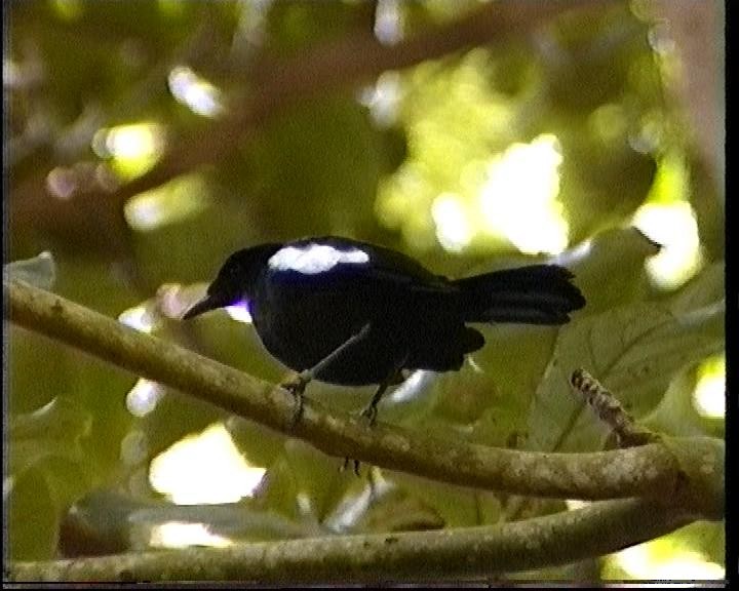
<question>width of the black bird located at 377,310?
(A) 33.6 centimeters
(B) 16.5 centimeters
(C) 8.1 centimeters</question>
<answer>C</answer>
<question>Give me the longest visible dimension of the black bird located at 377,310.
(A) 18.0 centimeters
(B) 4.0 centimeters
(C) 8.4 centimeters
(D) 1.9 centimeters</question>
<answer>A</answer>
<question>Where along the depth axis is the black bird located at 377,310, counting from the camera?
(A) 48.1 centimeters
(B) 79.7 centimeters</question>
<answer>B</answer>
